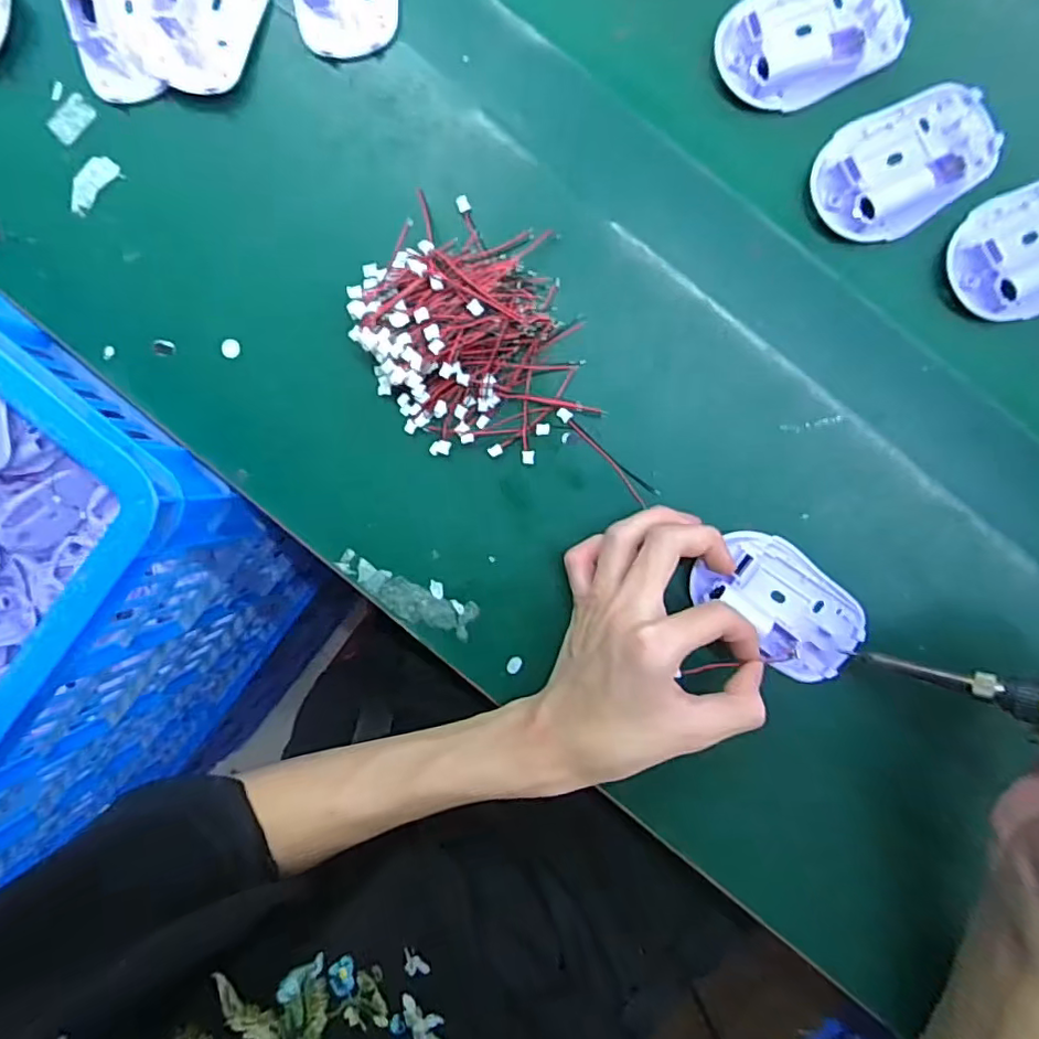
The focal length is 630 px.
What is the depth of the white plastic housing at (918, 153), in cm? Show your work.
Edge pixels: (815, 212), (993, 120)
True size: about 10.4 cm
Size in the image = sqrt((993 - 815)^2 + (212 - 120)^2) = 200 px
Depth = focal length * true size / size in the image = 630 * 10.4 / 200 = 32.8 cm
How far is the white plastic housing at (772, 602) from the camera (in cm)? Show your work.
Edge pixels: (695, 561), (838, 675)
True size: about 9.9 cm
Size in the image = sqrt((838 - 695)^2 + (675 - 561)^2) = 183 px
Depth = focal length * true size / size in the image = 630 * 9.9 / 183 = 34.1 cm
